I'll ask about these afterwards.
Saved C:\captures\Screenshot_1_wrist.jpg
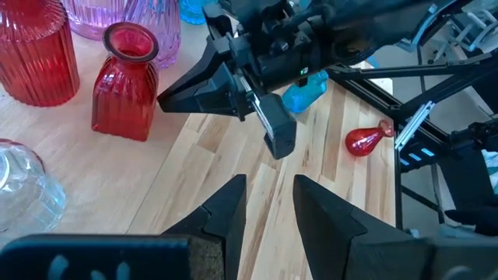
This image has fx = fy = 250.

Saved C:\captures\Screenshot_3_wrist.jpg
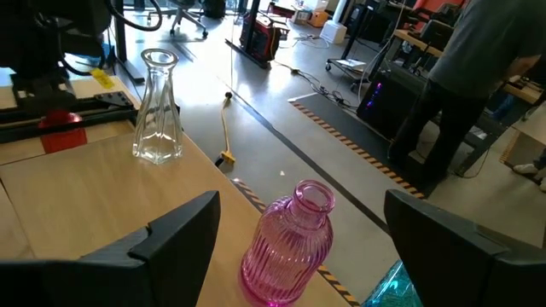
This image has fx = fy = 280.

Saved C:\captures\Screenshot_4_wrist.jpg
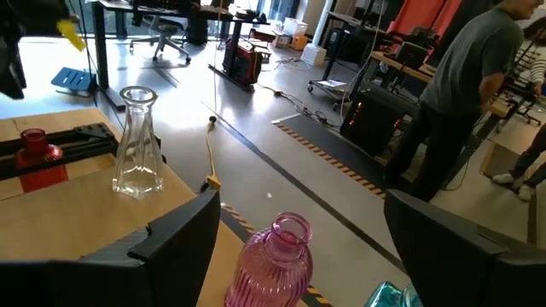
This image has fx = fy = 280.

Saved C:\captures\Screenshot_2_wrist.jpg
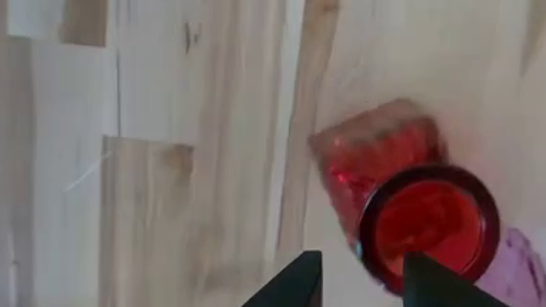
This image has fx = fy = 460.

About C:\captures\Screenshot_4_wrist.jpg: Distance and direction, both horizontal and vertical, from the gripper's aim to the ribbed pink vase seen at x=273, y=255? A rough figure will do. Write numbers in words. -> one centimetre to the left, then eight centimetres down
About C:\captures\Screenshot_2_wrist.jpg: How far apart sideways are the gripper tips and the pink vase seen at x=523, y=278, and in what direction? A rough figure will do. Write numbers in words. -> nine centimetres to the right
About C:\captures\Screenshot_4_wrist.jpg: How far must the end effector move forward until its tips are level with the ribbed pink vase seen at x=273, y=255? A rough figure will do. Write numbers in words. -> six centimetres
